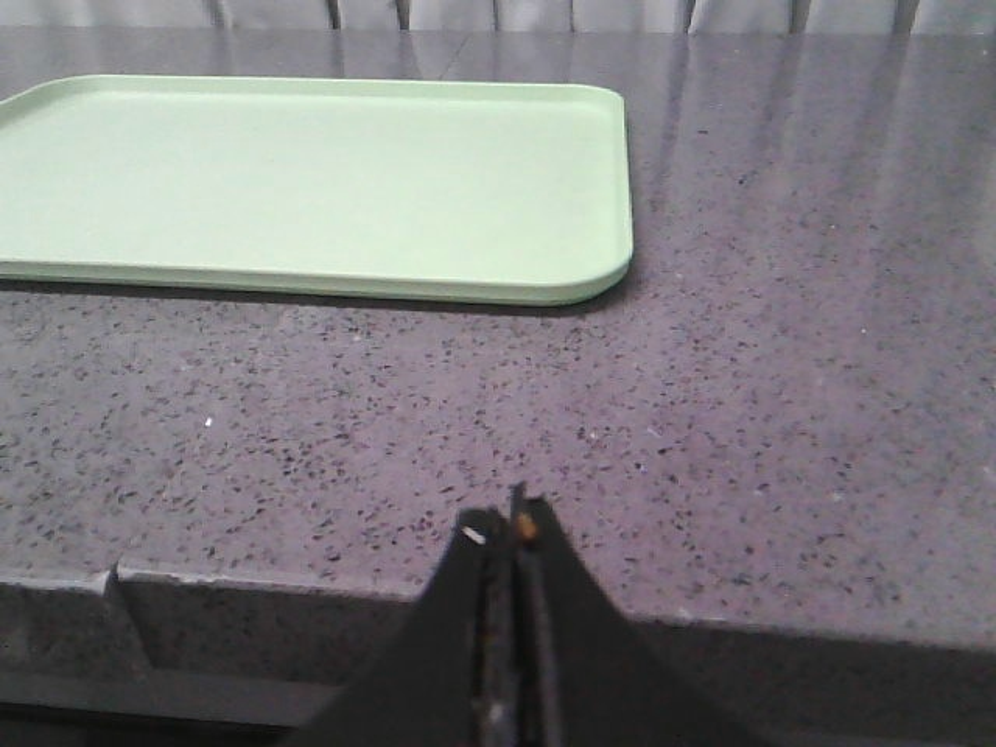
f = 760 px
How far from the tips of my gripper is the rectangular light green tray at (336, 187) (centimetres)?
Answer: 29.6 centimeters
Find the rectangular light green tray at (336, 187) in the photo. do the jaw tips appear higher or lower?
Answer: lower
